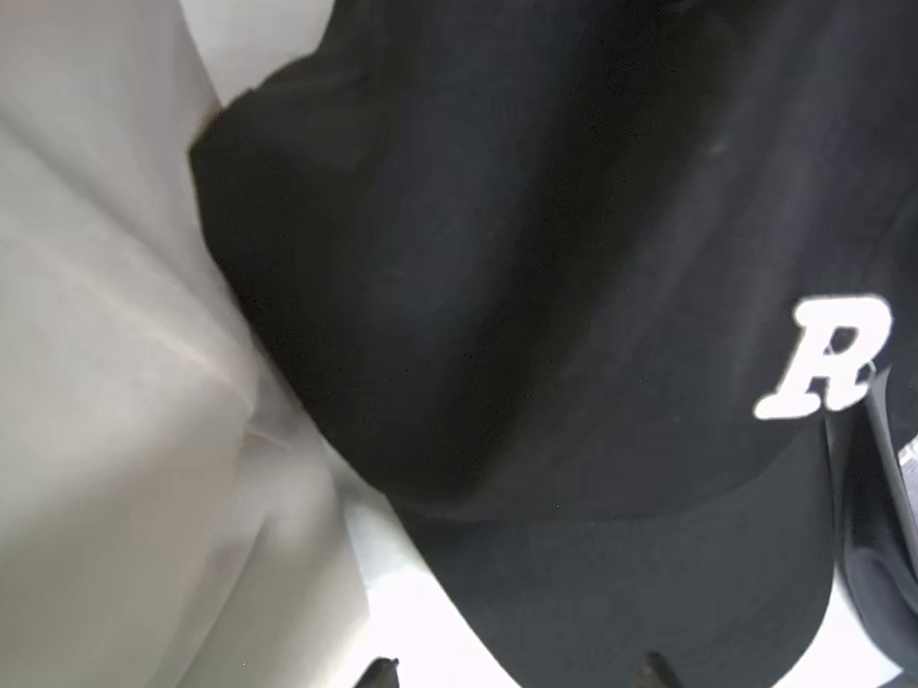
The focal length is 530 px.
After a horizontal flip of the picture, would the white letter near (824, 314) sit further to the left or right than the black cap near (600, 141)? left
Sweeping right in the camera image, does the gripper travel away from or toward the white letter near (824, 314)? toward
To centre the black cap near (600, 141) in a zoomed-in view, which direction should the image itself be dragged, left or right? left
